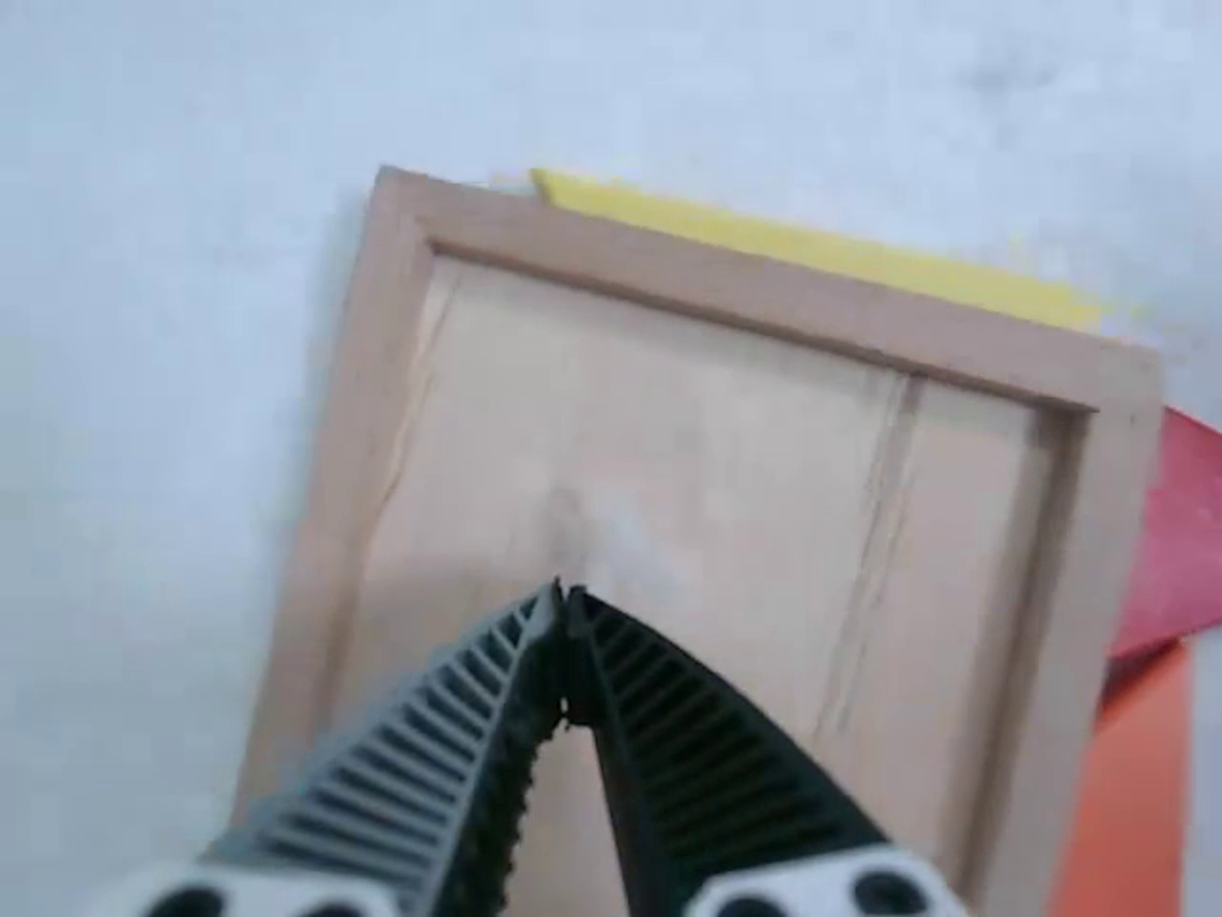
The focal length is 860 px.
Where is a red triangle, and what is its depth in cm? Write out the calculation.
Position in the image: (1175, 535)
Opposite edges: (1165, 643), (1212, 428)
Size in pixels = √((1212 − 1165)² + (643 − 428)²) = 220 px
Actual size ≈ 3.8 cm
Distance = focal length × actual size ÷ size in pixels = 860 × 3.8 ÷ 220 = 14.9 cm
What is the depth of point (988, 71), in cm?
16.1
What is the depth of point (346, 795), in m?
0.088
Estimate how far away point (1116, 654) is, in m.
0.149
